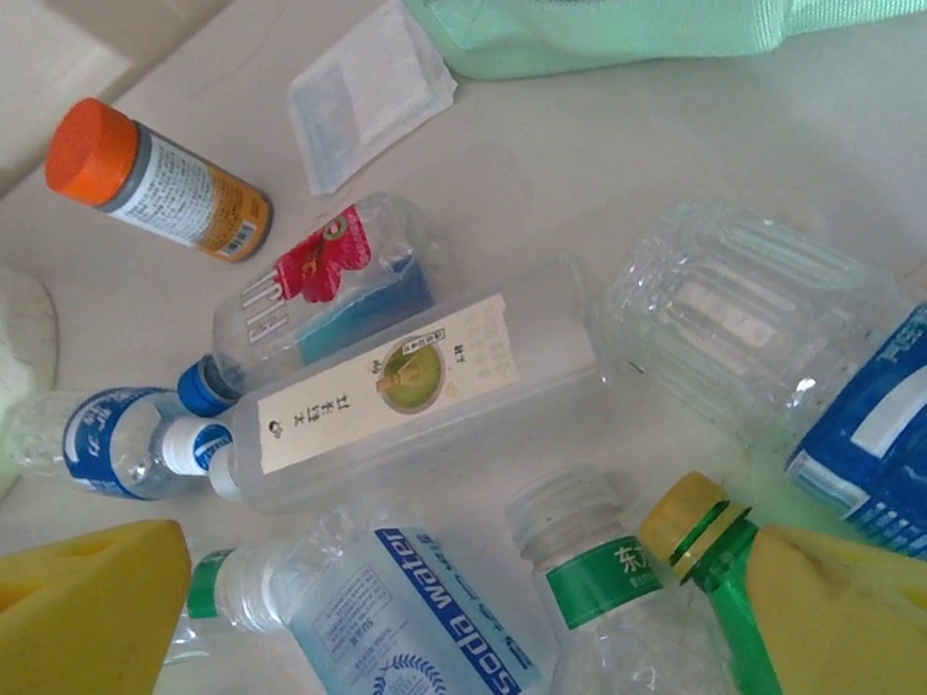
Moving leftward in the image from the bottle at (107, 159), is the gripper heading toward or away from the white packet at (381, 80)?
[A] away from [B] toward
A
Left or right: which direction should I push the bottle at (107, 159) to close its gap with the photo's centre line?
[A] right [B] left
A
